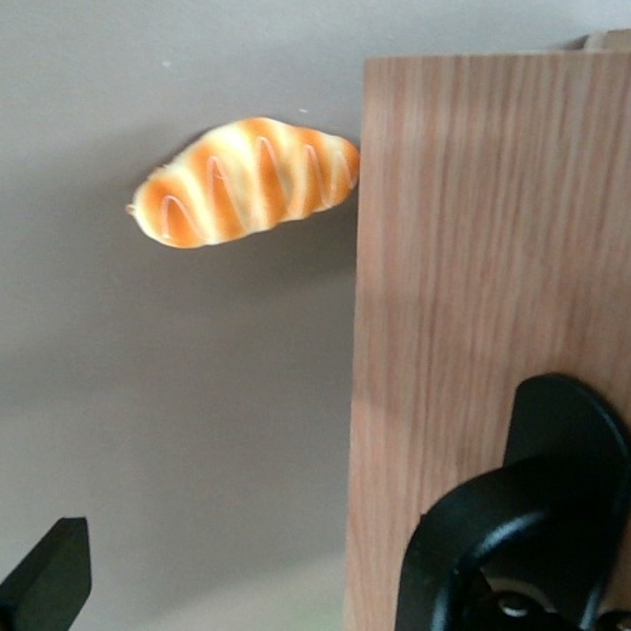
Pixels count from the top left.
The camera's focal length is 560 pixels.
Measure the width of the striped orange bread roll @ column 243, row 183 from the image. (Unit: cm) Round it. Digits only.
6

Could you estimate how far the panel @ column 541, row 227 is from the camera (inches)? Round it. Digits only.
5

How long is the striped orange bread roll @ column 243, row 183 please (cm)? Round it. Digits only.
13

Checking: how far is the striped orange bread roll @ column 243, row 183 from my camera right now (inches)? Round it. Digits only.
12

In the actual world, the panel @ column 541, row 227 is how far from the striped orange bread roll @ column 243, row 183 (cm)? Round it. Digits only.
20

